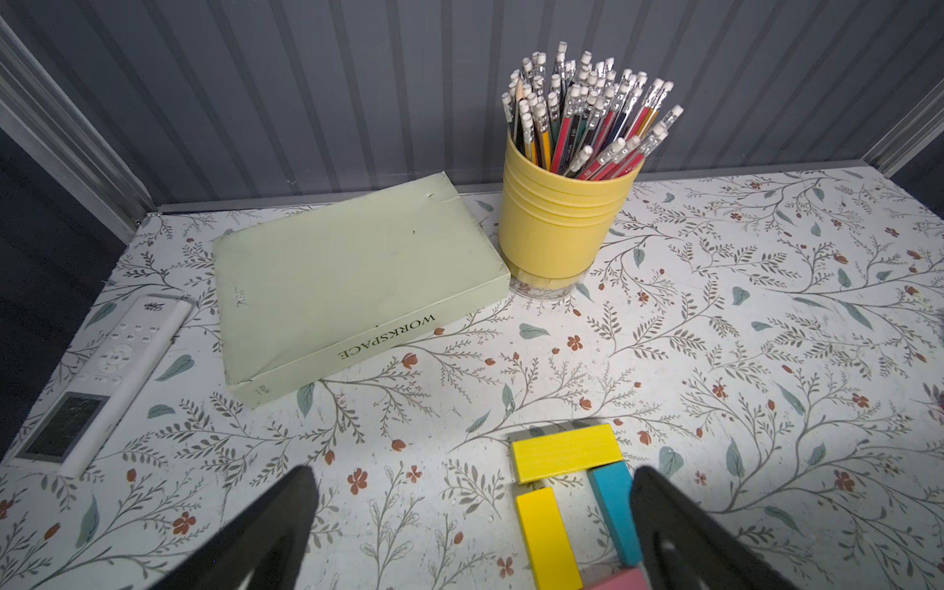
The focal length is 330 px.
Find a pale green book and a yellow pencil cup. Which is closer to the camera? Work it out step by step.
Pale green book: pixel (347, 275), depth ≈ 33.5 cm
Yellow pencil cup: pixel (557, 229), depth ≈ 28.7 cm
Comparison: 28.7 < 33.5
Answer: yellow pencil cup
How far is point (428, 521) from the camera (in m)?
0.26
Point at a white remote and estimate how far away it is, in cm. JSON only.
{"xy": [111, 367], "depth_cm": 29.8}
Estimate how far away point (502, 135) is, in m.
0.47
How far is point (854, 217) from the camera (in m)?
0.47
